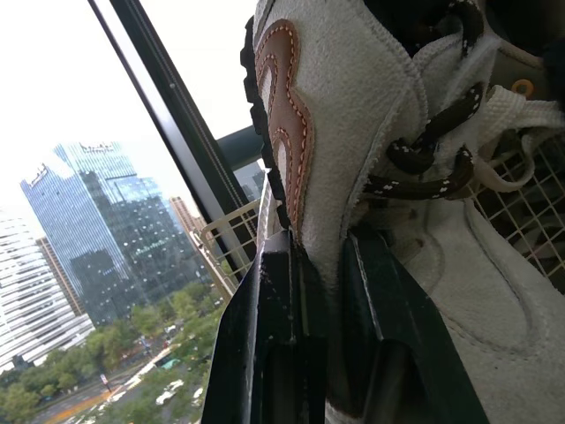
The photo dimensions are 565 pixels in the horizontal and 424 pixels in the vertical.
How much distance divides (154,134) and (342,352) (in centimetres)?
80.6

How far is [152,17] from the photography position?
0.792 metres

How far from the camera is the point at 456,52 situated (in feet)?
0.272

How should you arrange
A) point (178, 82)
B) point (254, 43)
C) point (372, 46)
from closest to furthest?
point (372, 46), point (254, 43), point (178, 82)

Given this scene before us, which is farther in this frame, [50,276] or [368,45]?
[50,276]

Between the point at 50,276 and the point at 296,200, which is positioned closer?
the point at 296,200

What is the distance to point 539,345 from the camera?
0.081m

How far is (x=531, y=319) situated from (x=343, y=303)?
0.163ft

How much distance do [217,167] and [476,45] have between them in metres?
0.713

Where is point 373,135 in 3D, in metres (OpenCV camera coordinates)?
(0.018, -0.015, 0.072)

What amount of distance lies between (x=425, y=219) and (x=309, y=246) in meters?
0.040

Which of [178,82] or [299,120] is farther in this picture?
[178,82]

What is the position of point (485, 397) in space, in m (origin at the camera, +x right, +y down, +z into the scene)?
(0.043, 0.041, 0.074)

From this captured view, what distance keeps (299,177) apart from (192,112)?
0.738 metres

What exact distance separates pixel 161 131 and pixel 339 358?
2.630ft

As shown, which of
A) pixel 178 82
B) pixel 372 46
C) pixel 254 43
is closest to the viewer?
pixel 372 46

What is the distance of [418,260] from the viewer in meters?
0.095

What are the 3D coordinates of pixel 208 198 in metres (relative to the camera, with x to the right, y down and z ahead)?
(-0.174, -0.024, 0.782)

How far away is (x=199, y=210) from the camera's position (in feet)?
2.649

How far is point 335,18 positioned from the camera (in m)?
0.076

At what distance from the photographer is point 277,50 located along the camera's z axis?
0.286 feet

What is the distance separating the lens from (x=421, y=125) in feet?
0.261

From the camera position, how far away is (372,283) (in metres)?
0.066
